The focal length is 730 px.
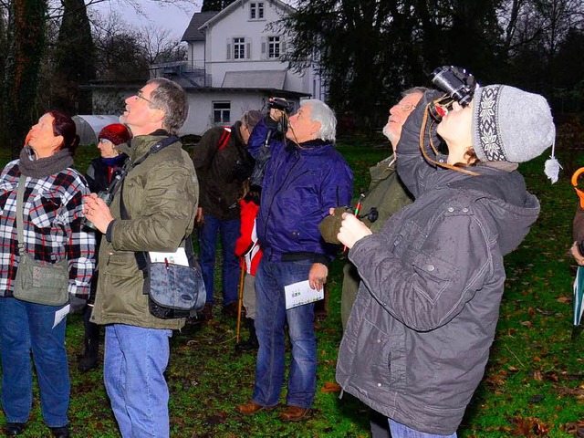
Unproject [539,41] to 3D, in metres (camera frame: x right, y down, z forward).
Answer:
(17.44, -12.49, 51.06)

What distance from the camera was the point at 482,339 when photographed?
105 inches

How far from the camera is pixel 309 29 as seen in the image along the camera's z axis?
31.3 metres

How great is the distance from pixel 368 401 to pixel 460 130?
3.54ft

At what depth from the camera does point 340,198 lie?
5012 millimetres

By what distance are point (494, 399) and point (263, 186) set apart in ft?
8.49

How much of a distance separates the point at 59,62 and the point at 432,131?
29.0 meters

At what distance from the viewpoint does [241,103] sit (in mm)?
49688

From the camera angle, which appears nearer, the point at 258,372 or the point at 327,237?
the point at 327,237

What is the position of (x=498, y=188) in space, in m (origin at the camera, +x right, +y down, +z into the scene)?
(0.74, -0.11, 2.59)

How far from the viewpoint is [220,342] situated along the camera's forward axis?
727 cm

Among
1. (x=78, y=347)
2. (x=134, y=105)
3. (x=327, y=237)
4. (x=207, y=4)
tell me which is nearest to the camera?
(x=327, y=237)

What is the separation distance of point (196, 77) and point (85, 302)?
53.5 meters

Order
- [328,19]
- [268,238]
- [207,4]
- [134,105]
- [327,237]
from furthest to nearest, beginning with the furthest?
[207,4]
[328,19]
[268,238]
[134,105]
[327,237]

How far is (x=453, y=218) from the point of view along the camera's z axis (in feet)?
8.14

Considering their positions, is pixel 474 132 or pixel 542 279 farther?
pixel 542 279

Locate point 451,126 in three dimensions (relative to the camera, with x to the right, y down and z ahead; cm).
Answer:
(60, -35, 273)

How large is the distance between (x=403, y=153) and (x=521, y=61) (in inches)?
1869

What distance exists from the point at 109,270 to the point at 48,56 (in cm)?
2292

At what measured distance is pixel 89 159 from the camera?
2589cm

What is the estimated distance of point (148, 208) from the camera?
375 centimetres

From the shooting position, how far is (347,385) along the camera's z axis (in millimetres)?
2820

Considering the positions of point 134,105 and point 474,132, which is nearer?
point 474,132
